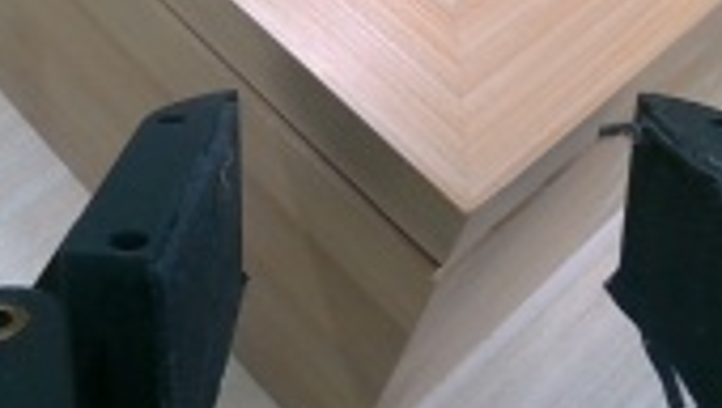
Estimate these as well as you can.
<question>How far is the box @ (460, 36) located from the spot at pixel (333, 244) in centimetres? A rough figure will do.</question>
<answer>3</answer>
<question>Give the depth of the box @ (460, 36) relative to the camera. Measure in centimetres. A rough figure will do.</question>
<answer>10</answer>
<question>What's the additional depth of the spot at pixel (528, 257) compared with the spot at pixel (307, 78) in centimetres? A rough figure will do.</question>
<answer>4</answer>
<question>From where the camera stands, is the spot at pixel (541, 274) or the spot at pixel (193, 286) closer?</question>
<answer>spot at pixel (193, 286)</answer>
